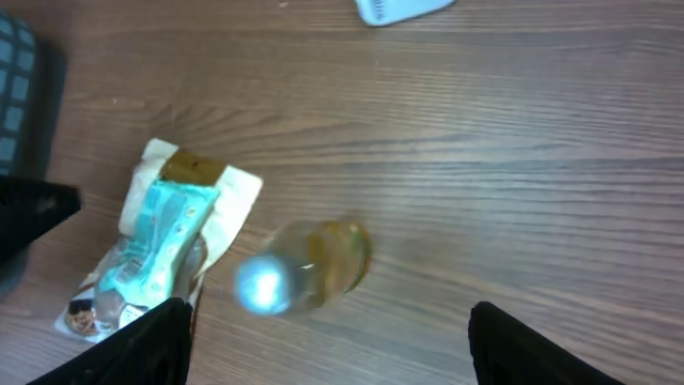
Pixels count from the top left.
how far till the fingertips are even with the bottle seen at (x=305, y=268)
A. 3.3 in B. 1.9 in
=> A
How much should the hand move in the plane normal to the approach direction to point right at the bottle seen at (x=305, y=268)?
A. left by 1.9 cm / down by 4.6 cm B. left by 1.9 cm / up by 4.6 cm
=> A
